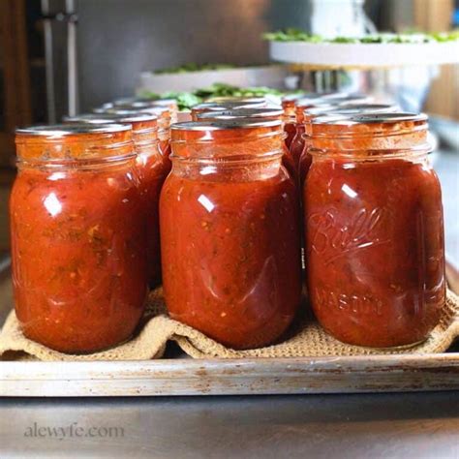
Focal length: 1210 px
**Question:** What's the distance to the glass mason jar @ column 375, row 229 from the camera position? A rough figure will do.
**Answer:** 667 mm.

**Question:** What's the distance to the silver metal lid @ column 73, row 129 from the camera position? A rough figure will do.
**Answer:** 691 mm.

**Question:** What's the distance to pixel column 402, row 334 from the camera position? A rough figure will do.
**Answer:** 685 mm.

**Question:** What's the distance to pixel column 147, row 171 from the camera position? A rough figure will do.
**Answer:** 764 mm.

**Question:** What's the distance to pixel column 74, row 349 from the camera position? A rough figure will do.
**Answer:** 701 mm.

**Question:** What's the distance to pixel column 74, row 298 from the camera position? A rough figure will do.
**Answer:** 690 mm.

**Question:** Give an estimate of the distance between the silver metal lid @ column 73, row 129 and pixel column 402, row 334. A rough figure will do.
**Answer:** 221 mm.

